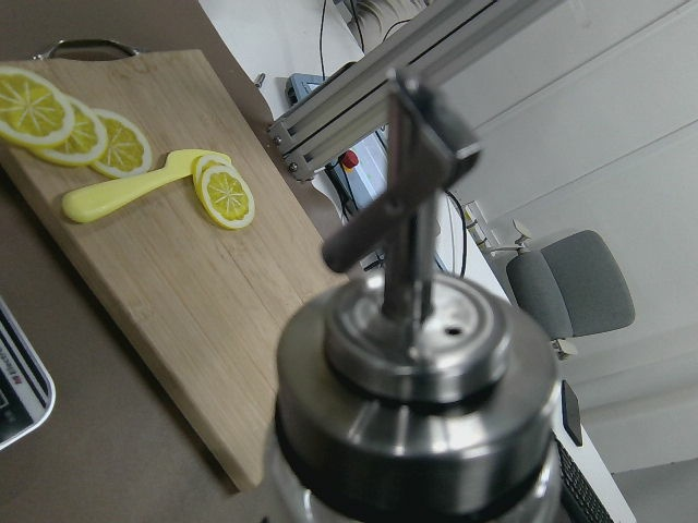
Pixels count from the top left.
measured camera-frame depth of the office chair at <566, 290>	216 centimeters.
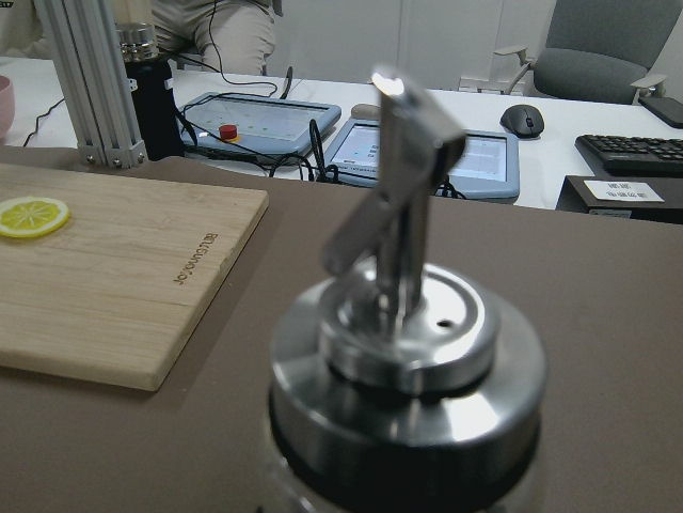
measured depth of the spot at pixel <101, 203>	47 centimeters.
